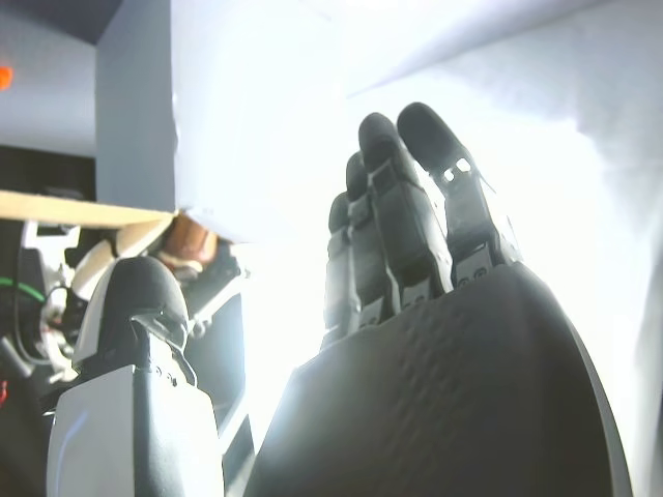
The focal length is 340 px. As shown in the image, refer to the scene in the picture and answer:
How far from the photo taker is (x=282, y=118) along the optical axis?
0.25 m

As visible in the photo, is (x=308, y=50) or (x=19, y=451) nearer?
(x=308, y=50)

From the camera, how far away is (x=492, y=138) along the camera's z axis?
0.31m

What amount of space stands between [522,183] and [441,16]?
6.13 inches

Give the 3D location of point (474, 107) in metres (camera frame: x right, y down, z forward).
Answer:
(0.115, -0.150, 0.326)

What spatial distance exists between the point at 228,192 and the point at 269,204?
0.03 meters

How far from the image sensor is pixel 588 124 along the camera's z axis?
10.21 inches

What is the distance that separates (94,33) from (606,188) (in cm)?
44.1

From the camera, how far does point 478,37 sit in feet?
1.02

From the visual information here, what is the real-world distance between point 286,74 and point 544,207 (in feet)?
0.75

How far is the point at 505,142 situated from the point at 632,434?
0.25 metres

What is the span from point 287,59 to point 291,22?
0.097 ft

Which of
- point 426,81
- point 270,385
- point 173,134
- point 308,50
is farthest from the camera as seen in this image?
point 270,385

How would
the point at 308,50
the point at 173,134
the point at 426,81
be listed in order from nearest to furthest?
1. the point at 173,134
2. the point at 308,50
3. the point at 426,81

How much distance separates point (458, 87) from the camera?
13.34 inches

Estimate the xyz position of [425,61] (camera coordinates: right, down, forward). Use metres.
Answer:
(0.073, -0.210, 0.353)

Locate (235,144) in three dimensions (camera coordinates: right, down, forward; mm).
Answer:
(-76, -77, 220)

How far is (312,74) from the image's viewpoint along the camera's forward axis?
26.9 cm

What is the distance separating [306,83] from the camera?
264 mm

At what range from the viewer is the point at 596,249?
0.26m

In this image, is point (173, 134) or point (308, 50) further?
point (308, 50)

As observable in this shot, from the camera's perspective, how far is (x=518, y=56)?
29.9 cm
